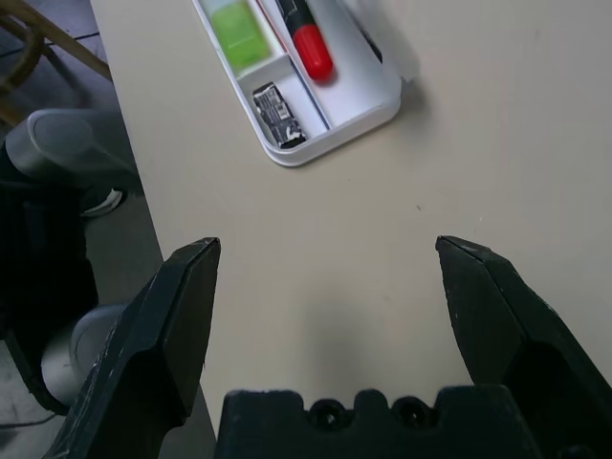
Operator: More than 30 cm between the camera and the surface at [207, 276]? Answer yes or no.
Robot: no
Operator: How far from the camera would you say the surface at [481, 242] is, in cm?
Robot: It's about 19.2 cm away.
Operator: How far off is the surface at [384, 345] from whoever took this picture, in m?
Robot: Depth: 0.187 m.
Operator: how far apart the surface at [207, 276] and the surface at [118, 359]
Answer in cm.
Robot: Roughly 3.9 cm in a straight line.
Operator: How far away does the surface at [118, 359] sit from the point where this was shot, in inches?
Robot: It's roughly 2.9 in from the lens.
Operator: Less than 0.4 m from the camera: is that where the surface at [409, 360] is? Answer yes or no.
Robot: yes
